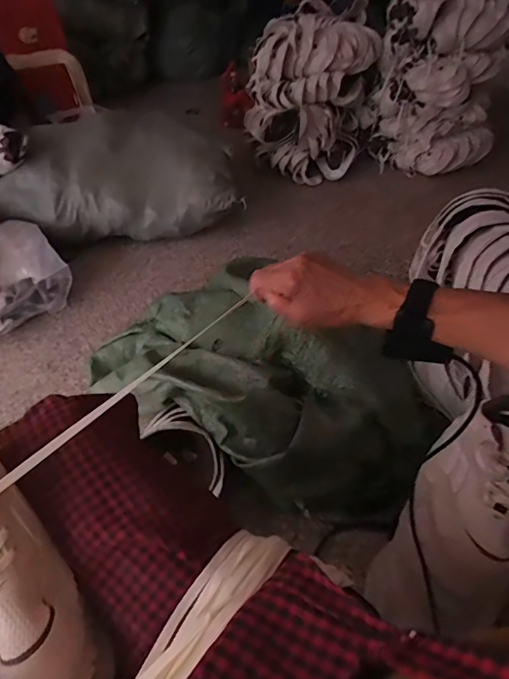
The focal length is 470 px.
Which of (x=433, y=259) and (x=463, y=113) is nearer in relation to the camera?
(x=433, y=259)

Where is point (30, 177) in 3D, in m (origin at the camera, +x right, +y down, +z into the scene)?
(-0.631, -0.460, 1.278)

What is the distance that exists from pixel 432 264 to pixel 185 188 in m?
0.79

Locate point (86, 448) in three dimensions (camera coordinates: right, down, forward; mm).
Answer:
(-158, 101, 450)

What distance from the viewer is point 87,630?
411mm

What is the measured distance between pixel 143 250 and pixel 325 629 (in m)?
1.25

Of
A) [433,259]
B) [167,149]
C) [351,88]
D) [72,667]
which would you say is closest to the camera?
[72,667]

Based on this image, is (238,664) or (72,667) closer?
(238,664)

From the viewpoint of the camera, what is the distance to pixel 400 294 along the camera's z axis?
462 millimetres

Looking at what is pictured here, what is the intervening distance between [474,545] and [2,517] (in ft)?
1.77

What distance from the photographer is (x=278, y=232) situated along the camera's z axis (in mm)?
1430

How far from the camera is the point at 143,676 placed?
0.36m

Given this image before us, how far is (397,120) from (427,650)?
5.527 ft

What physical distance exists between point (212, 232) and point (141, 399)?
77.2cm

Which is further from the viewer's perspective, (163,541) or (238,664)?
(163,541)

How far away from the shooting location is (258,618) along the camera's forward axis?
1.059 feet

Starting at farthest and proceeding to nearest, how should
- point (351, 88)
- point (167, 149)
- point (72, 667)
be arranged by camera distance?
point (351, 88)
point (167, 149)
point (72, 667)

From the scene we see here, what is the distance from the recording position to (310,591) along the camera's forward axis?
33.2 cm

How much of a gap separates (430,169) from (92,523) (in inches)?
63.66

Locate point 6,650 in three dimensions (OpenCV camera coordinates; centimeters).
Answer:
(-18.1, 22.4, 36.1)

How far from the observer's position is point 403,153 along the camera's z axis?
1630 mm

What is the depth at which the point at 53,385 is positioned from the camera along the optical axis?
106.5 cm

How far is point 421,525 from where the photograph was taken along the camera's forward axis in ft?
2.22
